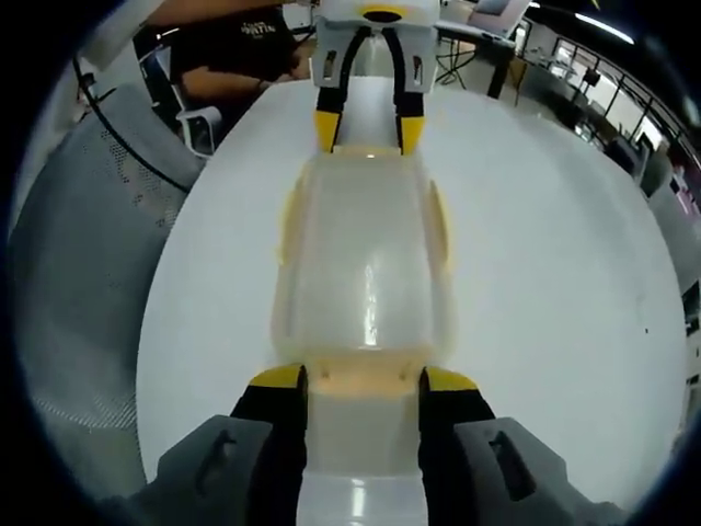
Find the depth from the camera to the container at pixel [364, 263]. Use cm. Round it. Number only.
15
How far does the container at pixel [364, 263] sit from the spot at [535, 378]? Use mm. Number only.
152
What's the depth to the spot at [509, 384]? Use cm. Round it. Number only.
12
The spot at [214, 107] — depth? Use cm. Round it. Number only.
48
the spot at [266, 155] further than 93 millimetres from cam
Yes.
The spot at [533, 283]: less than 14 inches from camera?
Yes.
